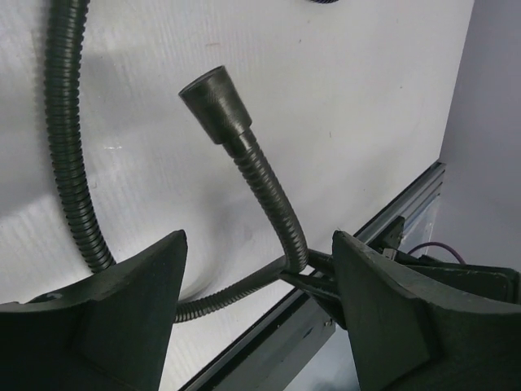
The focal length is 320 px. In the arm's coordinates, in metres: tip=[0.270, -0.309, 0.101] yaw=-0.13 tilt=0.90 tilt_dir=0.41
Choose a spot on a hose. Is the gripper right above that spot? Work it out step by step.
Hose: pixel (269, 191)
Where the gripper would land: (159, 185)
Offset right in the image ≈ 0.007 m
Offset up in the image ≈ 0.021 m
Image right, in the arm's axes = (cos(yaw), sin(yaw)) = (cos(-0.13), sin(-0.13)) = (0.992, -0.130)
Image up, in the arm's axes = (-sin(yaw), cos(yaw)) = (0.130, 0.992)
Move = offset right * image right + offset up * image up = 0.007 * (0.992, -0.130) + 0.021 * (0.130, 0.992) = (0.010, 0.020) m
New position = tip + move = (0.270, -0.309) + (0.010, 0.020) = (0.280, -0.289) m
Distance to move = sqrt(0.010^2 + 0.020^2) = 0.022 m
Lined up (within 0.02 m)? 0.022 >= 0.02, so no
